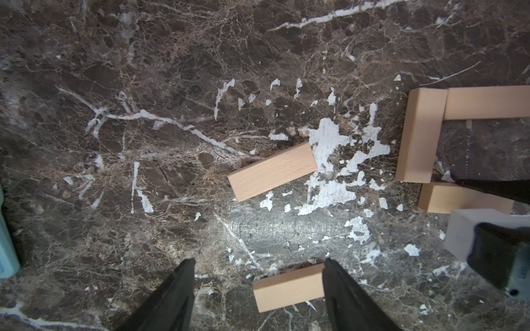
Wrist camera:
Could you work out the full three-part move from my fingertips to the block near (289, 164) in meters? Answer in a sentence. Your fingertips get to the block near (289, 164) if you move the hand 0.031 m right, 0.003 m up and 0.107 m forward.
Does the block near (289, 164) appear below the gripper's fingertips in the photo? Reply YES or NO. NO.
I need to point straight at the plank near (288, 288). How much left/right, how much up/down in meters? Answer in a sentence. Along its own axes, the gripper should go toward the plank near (288, 288) by 0.033 m right and 0.125 m down.
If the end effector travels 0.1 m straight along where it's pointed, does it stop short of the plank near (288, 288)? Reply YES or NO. NO
